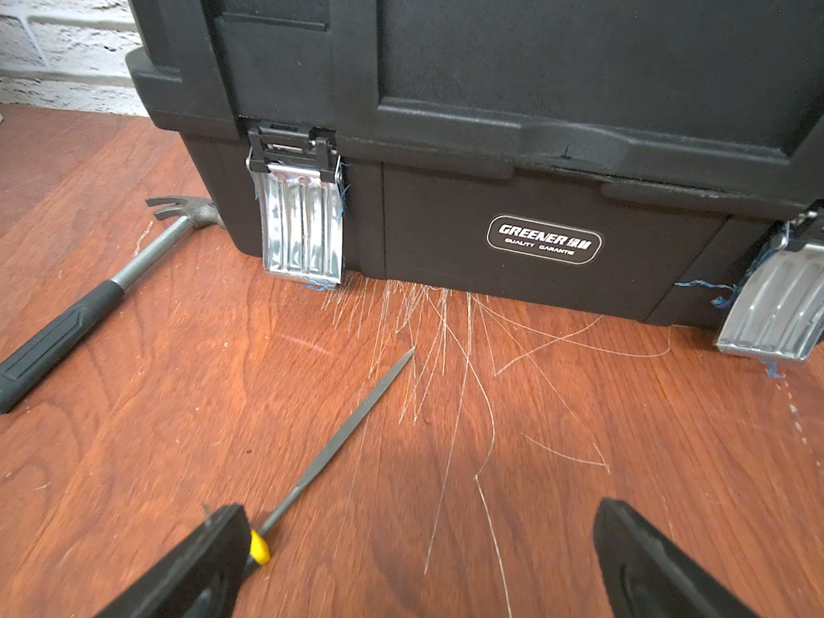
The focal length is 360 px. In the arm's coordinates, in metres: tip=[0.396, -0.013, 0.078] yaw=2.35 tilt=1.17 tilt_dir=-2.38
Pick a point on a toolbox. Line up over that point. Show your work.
Toolbox: pixel (541, 140)
Where the gripper would land: (416, 569)
Gap right in the picture ≈ 0.046 m
Gap up in the picture ≈ 0.129 m
Picture right, in the arm's axes = (cos(yaw), sin(yaw)) = (cos(2.35), sin(2.35)) = (-0.703, 0.711)
Picture up, in the arm's axes = (-sin(yaw), cos(yaw)) = (-0.711, -0.703)
Move = gap right × picture right + gap up × picture up = 0.046 × (-0.703, 0.711) + 0.129 × (-0.711, -0.703) = (-0.124, -0.058) m
Goal = tip + move = (0.396, -0.013) + (-0.124, -0.058) = (0.272, -0.071) m
Length of the move = √((-0.124)² + (-0.058)²) = 0.137 m
Lined up before the move (within 0.02 m)? 0.137 ≥ 0.02, so no
